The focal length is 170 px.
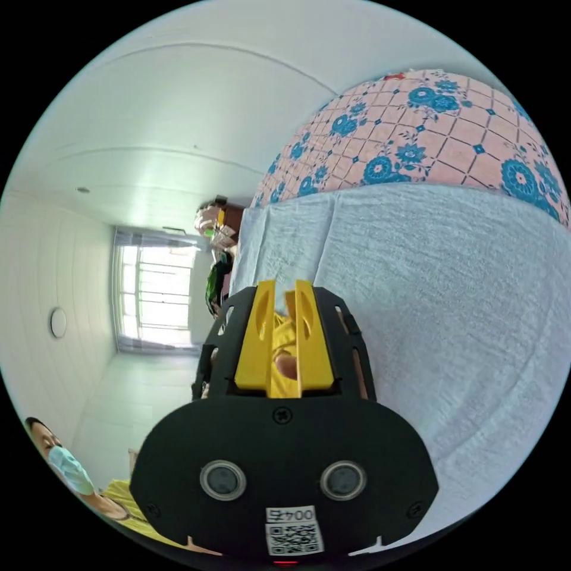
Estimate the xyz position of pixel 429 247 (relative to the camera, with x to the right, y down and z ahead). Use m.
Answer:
(0.144, -0.042, 0.129)

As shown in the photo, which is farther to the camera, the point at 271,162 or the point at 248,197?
the point at 248,197

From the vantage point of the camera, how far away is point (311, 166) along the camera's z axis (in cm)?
32.4

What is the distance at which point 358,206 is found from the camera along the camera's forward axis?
21.1cm

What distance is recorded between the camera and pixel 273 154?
56.9cm

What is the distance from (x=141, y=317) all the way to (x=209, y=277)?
294.8cm

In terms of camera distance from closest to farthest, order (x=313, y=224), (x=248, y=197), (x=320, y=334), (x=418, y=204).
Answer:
1. (x=320, y=334)
2. (x=418, y=204)
3. (x=313, y=224)
4. (x=248, y=197)

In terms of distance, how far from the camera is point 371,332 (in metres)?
0.184

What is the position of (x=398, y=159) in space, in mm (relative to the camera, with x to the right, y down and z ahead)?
(149, -173, 149)

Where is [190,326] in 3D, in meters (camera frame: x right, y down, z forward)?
(-2.353, 0.888, 3.583)

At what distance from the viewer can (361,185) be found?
0.208 meters

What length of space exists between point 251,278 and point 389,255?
0.495 metres

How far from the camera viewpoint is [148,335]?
3108mm

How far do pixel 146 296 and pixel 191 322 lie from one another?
1.282 meters

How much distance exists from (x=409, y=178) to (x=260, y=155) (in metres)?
0.682

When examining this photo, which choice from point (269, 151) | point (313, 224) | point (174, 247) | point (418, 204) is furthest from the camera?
point (174, 247)

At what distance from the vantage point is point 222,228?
1421 millimetres

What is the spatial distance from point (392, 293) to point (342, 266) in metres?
0.087

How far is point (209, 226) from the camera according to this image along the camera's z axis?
7.070ft

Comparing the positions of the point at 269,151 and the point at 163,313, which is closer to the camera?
the point at 269,151

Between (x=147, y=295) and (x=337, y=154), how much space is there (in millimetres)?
4346

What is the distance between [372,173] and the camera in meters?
0.189

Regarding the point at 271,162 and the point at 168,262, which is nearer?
the point at 271,162
